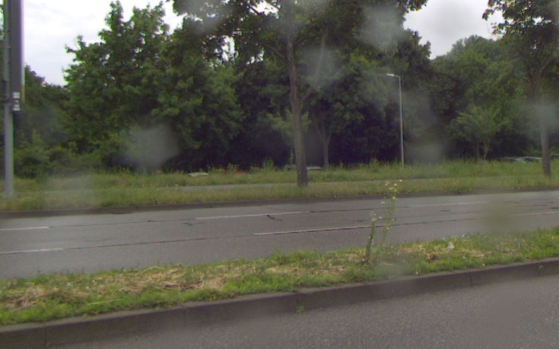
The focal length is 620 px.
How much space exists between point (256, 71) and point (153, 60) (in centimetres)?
1207

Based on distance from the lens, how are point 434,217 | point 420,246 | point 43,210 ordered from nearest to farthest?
1. point 420,246
2. point 434,217
3. point 43,210

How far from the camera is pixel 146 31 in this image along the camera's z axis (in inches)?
1453

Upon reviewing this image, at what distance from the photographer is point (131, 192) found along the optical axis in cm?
1746

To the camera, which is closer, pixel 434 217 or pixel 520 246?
pixel 520 246

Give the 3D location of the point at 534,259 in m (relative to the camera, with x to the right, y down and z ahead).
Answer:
(2.85, 0.92, 6.78)

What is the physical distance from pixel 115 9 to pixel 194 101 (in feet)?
21.9

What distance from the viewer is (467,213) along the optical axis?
42.6 feet

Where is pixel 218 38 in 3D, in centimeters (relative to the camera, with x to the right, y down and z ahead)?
(-198, -430, 2044)

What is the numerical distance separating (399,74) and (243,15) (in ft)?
90.5

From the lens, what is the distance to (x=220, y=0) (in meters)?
21.9

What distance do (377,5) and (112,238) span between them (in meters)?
14.5

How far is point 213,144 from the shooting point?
141ft

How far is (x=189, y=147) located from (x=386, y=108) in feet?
48.4

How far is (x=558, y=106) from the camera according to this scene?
5525 cm

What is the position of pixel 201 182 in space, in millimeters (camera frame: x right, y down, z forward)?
(-2508, 238, 20626)

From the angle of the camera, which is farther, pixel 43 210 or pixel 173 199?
pixel 173 199

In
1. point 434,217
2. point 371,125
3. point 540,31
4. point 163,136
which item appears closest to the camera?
point 434,217

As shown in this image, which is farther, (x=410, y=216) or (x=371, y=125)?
(x=371, y=125)

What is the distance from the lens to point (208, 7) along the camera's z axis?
2199cm

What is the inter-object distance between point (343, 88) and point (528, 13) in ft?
54.0

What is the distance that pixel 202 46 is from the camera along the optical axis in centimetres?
2291

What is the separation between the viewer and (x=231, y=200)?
18134mm
